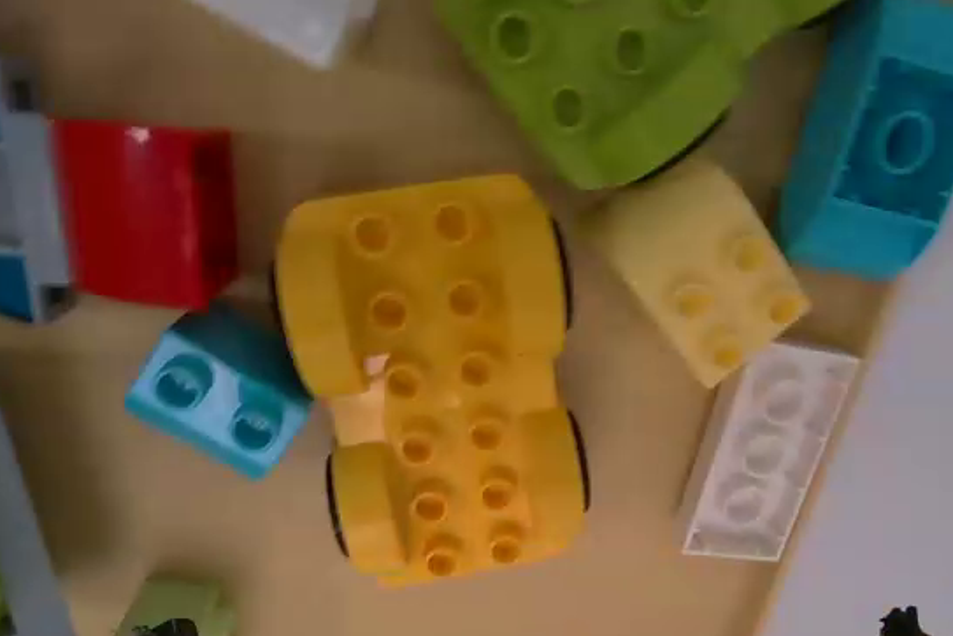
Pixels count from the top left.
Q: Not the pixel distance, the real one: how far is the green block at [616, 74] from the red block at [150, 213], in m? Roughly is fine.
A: 0.09
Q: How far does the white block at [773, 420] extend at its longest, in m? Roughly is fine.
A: 0.06
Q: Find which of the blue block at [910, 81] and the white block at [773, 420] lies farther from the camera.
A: white block
